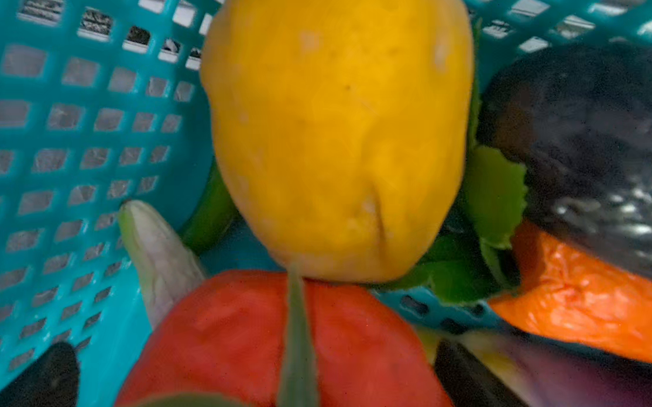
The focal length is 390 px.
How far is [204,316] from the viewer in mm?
88

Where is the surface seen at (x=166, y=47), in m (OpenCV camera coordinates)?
(-0.045, -0.041, 0.102)

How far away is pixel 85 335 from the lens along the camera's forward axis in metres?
0.139

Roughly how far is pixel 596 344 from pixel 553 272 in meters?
0.023

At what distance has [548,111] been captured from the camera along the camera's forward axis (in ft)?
0.275

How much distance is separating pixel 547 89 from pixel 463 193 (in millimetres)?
29

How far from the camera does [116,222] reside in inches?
4.70

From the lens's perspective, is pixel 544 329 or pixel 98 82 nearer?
pixel 98 82

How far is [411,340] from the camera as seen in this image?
0.096 m

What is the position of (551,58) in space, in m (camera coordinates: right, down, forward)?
(0.045, -0.028, 0.086)

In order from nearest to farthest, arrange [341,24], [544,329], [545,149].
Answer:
[341,24] < [545,149] < [544,329]

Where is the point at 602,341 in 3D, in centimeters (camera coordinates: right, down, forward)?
(6.7, 3.1, 11.9)

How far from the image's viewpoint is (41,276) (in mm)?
100

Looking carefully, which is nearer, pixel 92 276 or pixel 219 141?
pixel 219 141

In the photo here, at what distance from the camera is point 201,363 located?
0.081 metres

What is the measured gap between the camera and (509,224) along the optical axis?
0.306ft

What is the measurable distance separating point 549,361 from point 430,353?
34mm

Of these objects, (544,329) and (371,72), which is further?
(544,329)

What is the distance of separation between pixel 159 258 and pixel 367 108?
0.083m

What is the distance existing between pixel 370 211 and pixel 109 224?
8.4 cm

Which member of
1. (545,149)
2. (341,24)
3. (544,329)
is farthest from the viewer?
(544,329)

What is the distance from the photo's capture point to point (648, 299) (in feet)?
0.368

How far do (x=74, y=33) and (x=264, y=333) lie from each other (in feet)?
0.231
